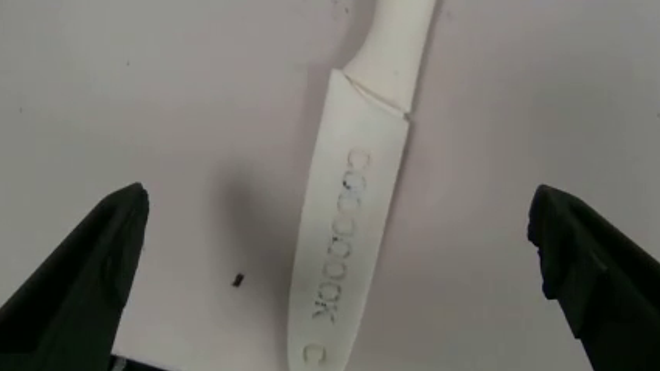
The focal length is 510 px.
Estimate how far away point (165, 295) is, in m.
0.176
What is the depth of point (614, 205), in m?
0.169
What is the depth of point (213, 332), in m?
0.177
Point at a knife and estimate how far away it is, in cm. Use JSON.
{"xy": [373, 87], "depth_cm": 15.7}
